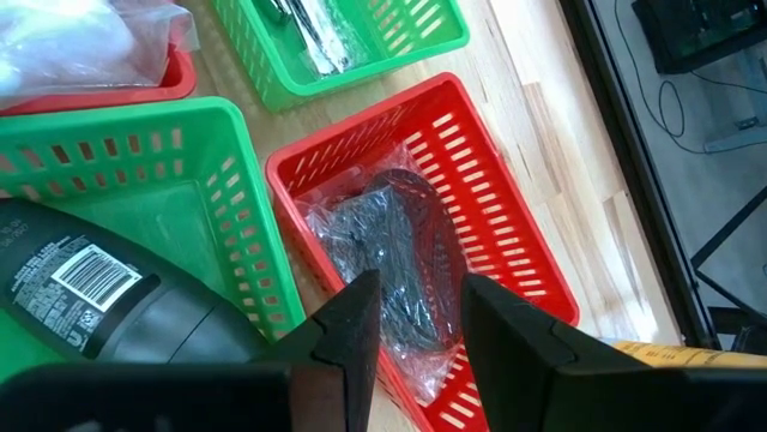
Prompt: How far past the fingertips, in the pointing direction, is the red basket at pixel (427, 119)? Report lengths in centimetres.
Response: Around 12.4cm forward.

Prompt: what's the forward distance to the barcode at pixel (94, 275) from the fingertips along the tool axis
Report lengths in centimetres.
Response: That'd be 1.9cm.

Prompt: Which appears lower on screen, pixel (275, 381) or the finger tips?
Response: Pixel (275, 381) is lower in the frame.

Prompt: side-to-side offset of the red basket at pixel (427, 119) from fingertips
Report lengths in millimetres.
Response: Around 14mm right.

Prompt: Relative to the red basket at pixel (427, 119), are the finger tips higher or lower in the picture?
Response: In the picture, the finger tips appear lower than the red basket at pixel (427, 119).

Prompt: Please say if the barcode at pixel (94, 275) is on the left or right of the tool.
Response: I'd say left.

